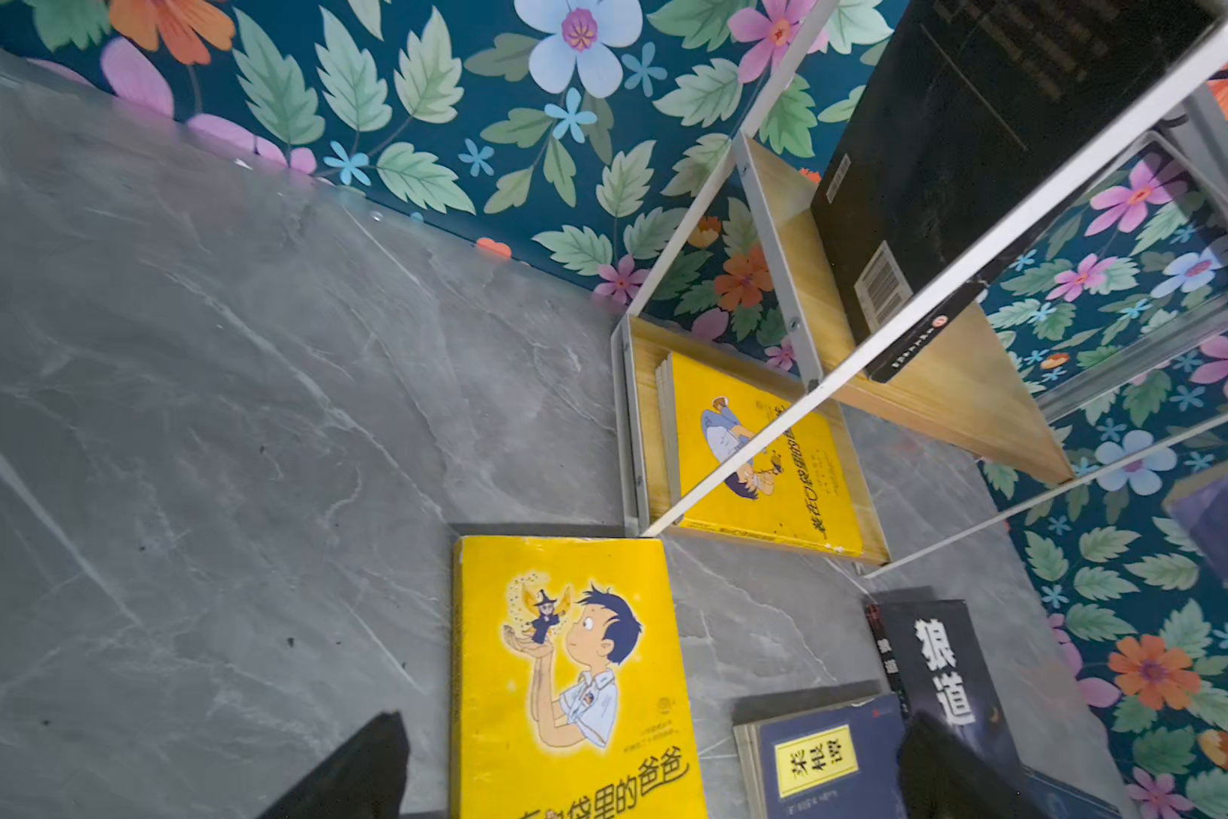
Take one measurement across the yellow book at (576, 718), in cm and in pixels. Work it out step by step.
Actual span ≈ 14.5 cm
Edge pixels: (456, 718), (690, 718)
Span in pixels = 690 - 456 = 234 px
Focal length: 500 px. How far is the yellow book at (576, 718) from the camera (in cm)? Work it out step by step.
Depth = focal length · actual span / span in pixels = 500 · 14.5 / 234 = 31.0 cm
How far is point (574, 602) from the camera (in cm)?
33.1
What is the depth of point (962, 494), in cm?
76.6
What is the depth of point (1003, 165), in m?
0.204
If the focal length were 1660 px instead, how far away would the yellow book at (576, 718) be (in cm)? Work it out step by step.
Depth = focal length · actual span / span in pixels = 1660 · 14.5 / 234 = 102.9 cm
